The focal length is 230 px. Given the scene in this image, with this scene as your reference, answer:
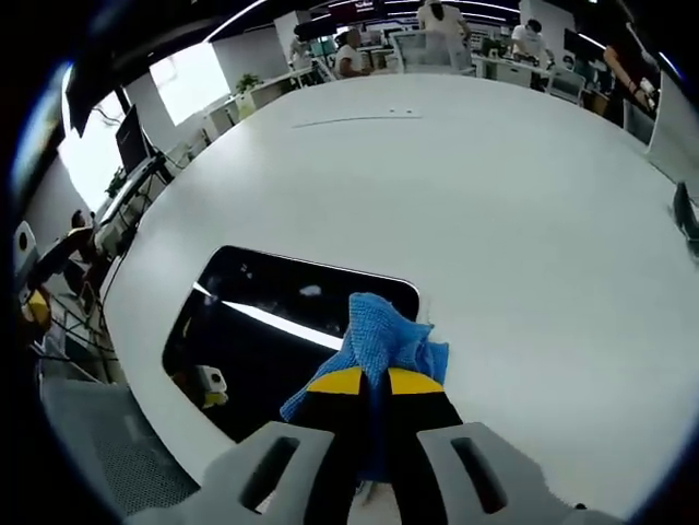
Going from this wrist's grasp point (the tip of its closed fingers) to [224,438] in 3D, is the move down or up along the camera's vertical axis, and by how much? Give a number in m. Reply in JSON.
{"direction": "down", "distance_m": 0.075}

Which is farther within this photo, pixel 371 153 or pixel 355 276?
pixel 371 153

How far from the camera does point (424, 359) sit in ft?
0.36

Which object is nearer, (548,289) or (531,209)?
(548,289)

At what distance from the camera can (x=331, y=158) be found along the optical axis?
301 mm

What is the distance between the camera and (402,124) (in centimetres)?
34.1

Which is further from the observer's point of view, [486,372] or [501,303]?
[501,303]

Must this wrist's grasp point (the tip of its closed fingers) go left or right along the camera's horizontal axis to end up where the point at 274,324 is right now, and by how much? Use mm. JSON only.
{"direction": "left", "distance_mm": 76}

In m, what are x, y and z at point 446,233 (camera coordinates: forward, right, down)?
(0.184, 0.072, -0.027)

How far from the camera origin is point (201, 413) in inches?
4.91

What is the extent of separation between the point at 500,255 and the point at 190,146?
5.35 metres

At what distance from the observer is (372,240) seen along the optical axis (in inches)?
7.64

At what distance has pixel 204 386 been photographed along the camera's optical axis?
13.7 centimetres

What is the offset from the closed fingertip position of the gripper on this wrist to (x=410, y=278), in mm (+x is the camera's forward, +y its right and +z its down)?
(38, 25, -46)

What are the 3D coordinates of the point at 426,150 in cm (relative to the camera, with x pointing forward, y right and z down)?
(27.1, 8.8, -15.4)

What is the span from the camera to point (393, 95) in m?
0.48

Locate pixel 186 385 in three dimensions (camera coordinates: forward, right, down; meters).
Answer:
(0.138, -0.155, 0.107)

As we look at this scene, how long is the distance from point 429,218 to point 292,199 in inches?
6.27

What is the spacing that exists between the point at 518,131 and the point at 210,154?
805 mm

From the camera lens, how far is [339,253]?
0.19 metres

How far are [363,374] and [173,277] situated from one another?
0.29m

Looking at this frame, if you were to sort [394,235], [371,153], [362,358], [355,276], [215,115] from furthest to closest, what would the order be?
[215,115]
[371,153]
[394,235]
[355,276]
[362,358]

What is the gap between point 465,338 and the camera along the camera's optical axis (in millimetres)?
132

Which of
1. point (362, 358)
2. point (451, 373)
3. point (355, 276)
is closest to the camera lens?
point (362, 358)

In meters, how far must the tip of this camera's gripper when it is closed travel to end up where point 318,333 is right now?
0.05

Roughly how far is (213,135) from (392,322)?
5183 mm

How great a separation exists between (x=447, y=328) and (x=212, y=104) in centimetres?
554.0
